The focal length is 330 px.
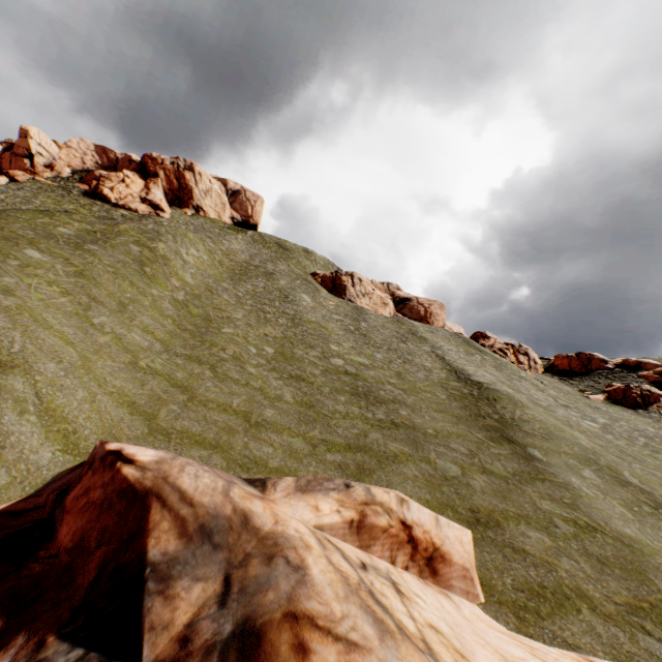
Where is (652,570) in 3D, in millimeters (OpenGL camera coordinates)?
(11068, -8252, -11406)

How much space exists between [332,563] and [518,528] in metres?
9.73

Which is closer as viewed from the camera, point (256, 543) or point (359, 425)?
point (256, 543)

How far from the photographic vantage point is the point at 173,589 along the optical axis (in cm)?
507

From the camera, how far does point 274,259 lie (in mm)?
62719

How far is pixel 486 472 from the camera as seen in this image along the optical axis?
15.9 metres

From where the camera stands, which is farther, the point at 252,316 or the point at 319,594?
the point at 252,316

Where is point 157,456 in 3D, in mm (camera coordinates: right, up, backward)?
(-3603, -2613, -6883)

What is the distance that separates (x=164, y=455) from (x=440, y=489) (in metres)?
11.4

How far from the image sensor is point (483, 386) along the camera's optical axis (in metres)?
27.9

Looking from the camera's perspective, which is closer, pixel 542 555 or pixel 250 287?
pixel 542 555

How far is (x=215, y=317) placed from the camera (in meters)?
26.8

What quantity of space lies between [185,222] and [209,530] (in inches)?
2422

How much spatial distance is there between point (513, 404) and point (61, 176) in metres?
74.3

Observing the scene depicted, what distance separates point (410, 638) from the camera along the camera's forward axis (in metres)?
5.06

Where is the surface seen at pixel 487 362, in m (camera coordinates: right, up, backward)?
(19.29, -3.88, -40.75)

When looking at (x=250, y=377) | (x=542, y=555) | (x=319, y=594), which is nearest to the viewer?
(x=319, y=594)

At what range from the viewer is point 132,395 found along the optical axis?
43.4ft

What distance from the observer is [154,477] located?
20.8ft

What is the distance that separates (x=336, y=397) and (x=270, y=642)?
1667cm

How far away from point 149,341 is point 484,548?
18.0 metres

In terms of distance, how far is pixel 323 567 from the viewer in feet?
19.1

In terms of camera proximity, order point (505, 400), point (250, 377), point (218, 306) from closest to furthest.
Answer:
point (250, 377) < point (505, 400) < point (218, 306)
